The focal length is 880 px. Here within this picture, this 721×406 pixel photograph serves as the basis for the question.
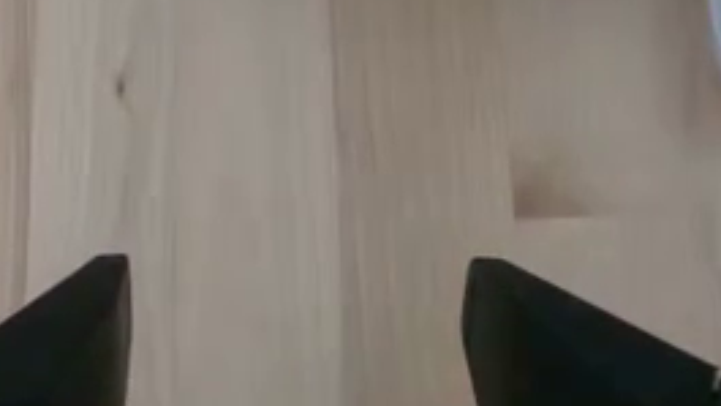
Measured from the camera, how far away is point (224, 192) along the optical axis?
250 millimetres

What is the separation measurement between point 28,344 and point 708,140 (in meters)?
0.202

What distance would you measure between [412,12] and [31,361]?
0.198m

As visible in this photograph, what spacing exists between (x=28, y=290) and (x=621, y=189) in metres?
0.167

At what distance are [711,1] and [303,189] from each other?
119 mm

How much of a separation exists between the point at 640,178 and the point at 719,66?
0.036 metres

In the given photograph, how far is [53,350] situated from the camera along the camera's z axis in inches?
2.92

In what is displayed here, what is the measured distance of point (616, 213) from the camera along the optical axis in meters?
0.237

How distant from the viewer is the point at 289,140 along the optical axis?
25.0 cm

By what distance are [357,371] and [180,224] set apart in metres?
0.064

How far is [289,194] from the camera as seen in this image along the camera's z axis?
247mm

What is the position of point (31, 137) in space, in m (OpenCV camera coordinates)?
(-0.102, -0.020, 0.261)

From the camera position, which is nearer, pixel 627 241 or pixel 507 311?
pixel 507 311

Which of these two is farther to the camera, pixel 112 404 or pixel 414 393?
pixel 414 393

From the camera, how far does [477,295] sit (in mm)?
106

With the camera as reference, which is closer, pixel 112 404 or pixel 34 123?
pixel 112 404

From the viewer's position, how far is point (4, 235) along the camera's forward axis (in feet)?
0.840

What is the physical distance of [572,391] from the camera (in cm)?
8.3

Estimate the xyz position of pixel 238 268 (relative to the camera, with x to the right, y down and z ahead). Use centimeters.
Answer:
(-3.5, 1.8, 24.5)

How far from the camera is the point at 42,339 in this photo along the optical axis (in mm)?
77

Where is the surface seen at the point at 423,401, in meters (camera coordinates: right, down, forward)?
(0.015, 0.050, 0.234)
